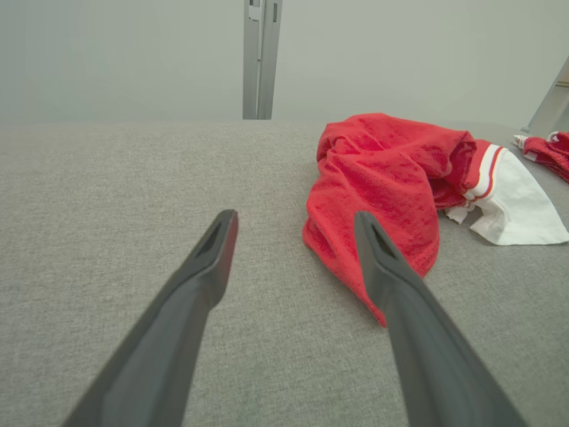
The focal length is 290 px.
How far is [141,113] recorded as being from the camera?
2.160ft

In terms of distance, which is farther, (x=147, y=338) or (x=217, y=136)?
(x=217, y=136)

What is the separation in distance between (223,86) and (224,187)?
48.8cm

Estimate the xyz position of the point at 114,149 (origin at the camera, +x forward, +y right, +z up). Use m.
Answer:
(0.312, -0.187, 0.071)

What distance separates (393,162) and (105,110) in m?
0.67

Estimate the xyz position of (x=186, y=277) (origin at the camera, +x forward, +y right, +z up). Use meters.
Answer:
(0.076, -0.026, -0.017)

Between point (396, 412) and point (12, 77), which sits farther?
point (12, 77)

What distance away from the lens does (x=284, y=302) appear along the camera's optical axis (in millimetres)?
194

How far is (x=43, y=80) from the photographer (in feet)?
1.85

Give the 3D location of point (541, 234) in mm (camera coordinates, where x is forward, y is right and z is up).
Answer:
(276, 253, -21)

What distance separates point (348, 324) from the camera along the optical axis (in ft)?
0.62

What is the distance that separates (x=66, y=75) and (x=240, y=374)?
0.70 meters

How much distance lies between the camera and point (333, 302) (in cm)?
19.9

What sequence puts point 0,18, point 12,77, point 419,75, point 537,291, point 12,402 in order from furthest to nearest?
point 419,75 > point 12,77 > point 0,18 > point 537,291 > point 12,402

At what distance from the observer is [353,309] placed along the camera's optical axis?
0.20 meters

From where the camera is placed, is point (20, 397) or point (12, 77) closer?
point (20, 397)

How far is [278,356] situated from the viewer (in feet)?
0.56

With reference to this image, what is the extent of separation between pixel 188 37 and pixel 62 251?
0.55 meters

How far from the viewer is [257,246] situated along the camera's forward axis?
224mm

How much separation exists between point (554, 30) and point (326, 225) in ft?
3.66

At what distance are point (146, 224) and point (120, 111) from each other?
551 mm

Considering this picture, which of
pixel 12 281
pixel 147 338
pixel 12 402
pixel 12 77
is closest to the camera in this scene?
pixel 147 338

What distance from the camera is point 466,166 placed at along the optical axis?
0.771 feet
